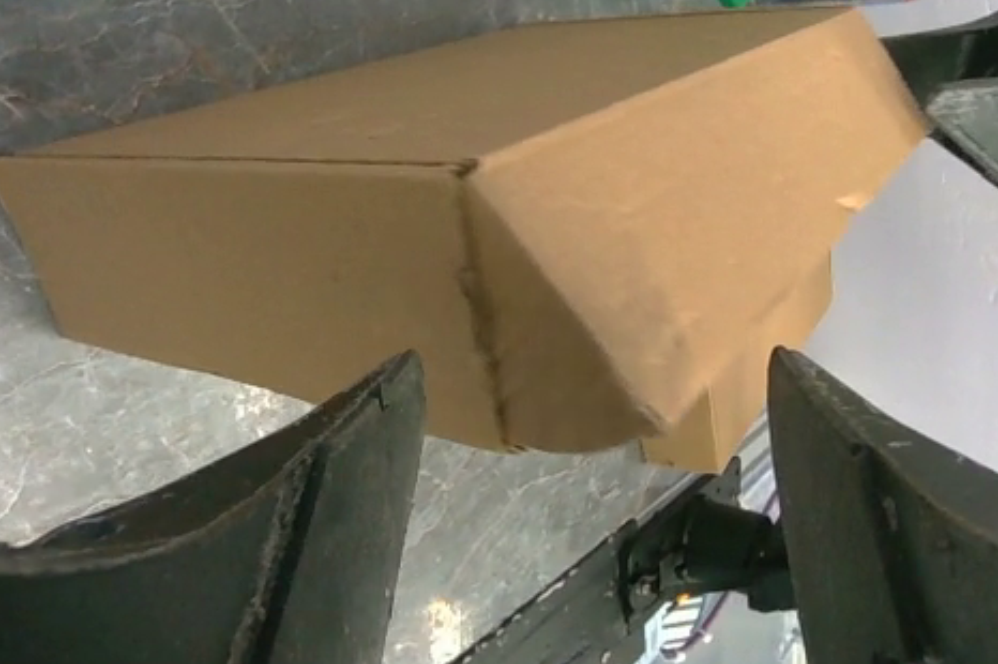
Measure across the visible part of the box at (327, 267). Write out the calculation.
Physical size ≈ 24.1 cm
Opposite edges: (43, 286), (840, 233)
Size in the image = √((840 - 43)² + (286 - 233)²) = 799 px
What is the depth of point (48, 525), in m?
0.266
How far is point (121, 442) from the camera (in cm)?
28.4
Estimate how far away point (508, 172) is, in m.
0.154
